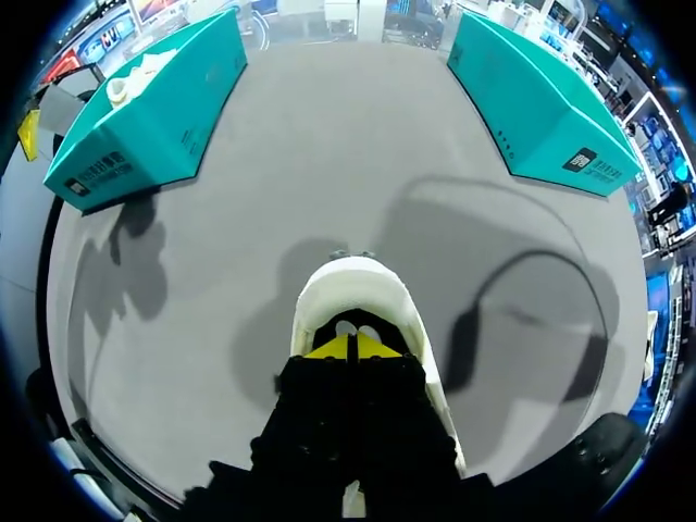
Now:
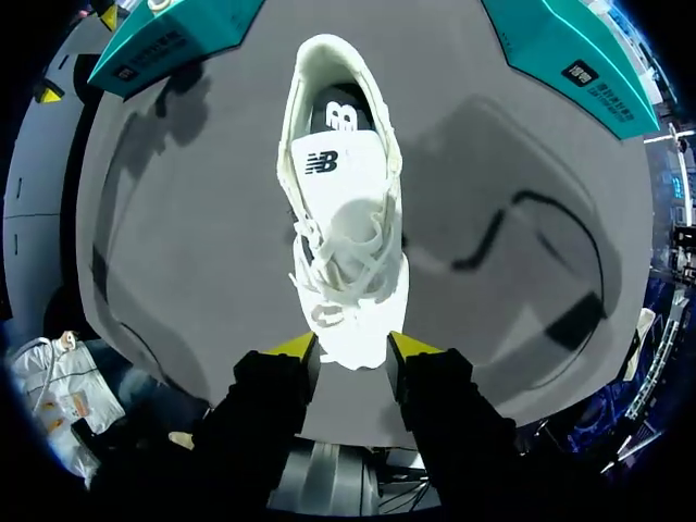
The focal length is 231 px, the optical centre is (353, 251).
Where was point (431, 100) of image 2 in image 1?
[445, 261]
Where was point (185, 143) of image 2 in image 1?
[148, 316]
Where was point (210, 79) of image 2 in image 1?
[164, 228]
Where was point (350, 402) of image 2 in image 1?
out of view
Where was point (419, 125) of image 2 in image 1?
[436, 303]
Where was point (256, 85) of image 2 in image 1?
[218, 250]
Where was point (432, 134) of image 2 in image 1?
[451, 310]
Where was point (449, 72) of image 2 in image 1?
[458, 209]
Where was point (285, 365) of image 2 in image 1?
on the gripper
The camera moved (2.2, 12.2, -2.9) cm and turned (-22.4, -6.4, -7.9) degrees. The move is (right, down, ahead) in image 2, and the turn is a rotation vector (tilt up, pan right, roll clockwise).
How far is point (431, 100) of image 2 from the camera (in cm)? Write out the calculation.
Same point in image 1: (445, 261)
Lens distortion: too large to triangulate
Depth ≈ 21.8 cm
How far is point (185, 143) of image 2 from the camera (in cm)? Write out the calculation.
Same point in image 1: (148, 316)
Lens distortion: too large to triangulate
Depth ≈ 24.1 cm
